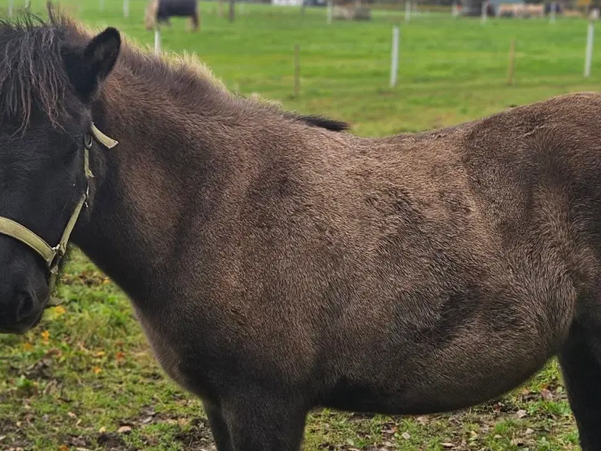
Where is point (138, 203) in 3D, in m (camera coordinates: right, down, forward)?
(-0.68, -0.09, 3.23)

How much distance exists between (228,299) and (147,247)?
43cm

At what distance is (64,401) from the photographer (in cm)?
588

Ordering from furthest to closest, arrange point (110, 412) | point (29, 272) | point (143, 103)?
point (110, 412) → point (143, 103) → point (29, 272)

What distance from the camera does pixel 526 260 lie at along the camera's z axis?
3.27 meters

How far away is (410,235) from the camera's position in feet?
10.7

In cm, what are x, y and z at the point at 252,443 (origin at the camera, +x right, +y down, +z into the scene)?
(-20, 89, 310)

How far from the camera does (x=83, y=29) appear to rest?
340 centimetres

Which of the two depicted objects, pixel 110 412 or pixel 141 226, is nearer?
pixel 141 226

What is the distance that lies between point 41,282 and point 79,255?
6.08 metres

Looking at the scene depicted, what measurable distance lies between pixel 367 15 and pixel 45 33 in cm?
4740

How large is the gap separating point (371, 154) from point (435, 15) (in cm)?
5760

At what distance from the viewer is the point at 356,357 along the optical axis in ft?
10.5

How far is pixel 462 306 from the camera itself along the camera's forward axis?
3.20 meters

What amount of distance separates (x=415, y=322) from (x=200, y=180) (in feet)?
3.64

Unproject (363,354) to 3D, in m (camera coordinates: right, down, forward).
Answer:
(0.27, 0.54, 3.19)

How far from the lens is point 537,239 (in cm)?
329

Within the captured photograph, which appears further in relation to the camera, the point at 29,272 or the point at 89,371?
the point at 89,371

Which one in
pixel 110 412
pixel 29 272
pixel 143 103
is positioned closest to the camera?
pixel 29 272

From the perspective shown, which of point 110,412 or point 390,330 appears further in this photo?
point 110,412

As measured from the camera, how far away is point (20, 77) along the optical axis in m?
2.90

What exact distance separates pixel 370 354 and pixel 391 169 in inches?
33.3

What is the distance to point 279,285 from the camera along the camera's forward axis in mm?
3146
